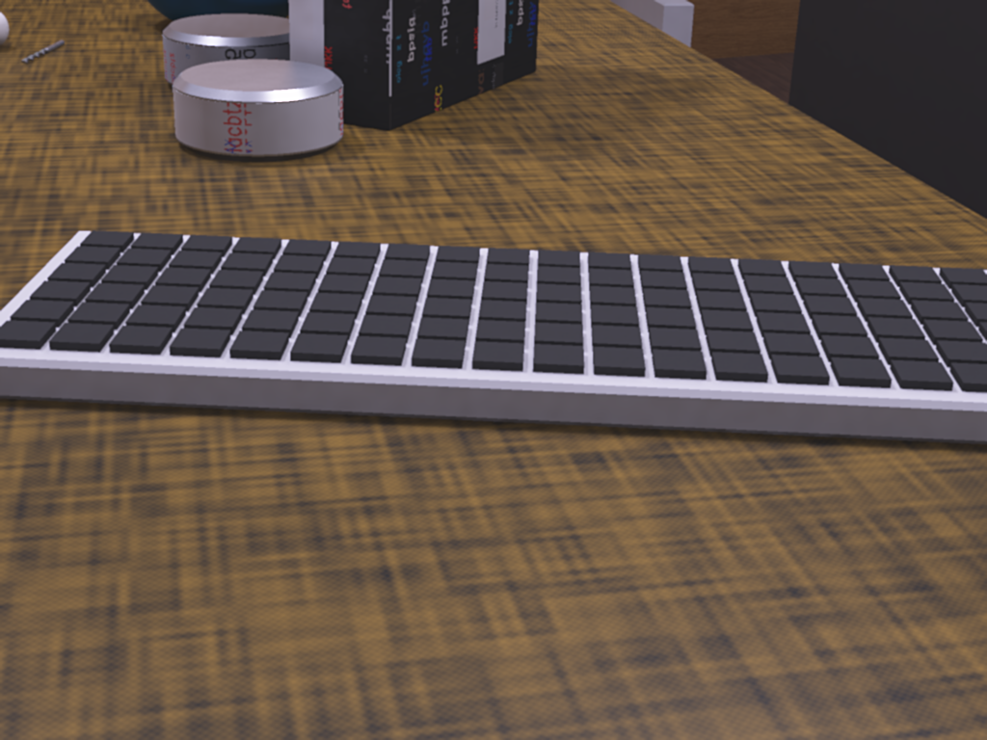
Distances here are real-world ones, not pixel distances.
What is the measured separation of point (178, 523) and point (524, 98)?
1.731ft

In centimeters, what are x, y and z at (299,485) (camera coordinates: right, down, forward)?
(-5.5, 3.2, 41.3)

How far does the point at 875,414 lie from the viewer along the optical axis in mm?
447

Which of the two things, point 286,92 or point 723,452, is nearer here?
point 723,452

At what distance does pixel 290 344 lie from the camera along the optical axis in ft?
1.546

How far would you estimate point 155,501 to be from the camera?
1.317 feet

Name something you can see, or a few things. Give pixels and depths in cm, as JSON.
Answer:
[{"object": "keyboard", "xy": [504, 336], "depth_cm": 47.5}]

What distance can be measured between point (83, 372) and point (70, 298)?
0.051 meters

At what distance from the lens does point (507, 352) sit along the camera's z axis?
0.463m

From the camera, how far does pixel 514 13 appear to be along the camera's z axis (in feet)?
2.923

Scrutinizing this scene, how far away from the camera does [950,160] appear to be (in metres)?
1.141

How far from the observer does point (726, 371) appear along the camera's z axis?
1.491 ft

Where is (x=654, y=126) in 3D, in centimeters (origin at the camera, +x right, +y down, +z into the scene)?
(9.0, -13.5, 81.4)

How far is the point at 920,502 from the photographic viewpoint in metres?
0.415

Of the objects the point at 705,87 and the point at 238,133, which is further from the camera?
the point at 705,87

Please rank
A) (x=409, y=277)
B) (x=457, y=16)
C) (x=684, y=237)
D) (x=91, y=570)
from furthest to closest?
(x=457, y=16) → (x=684, y=237) → (x=409, y=277) → (x=91, y=570)

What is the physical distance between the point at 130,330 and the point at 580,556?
0.176m

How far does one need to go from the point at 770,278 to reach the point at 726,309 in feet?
0.123
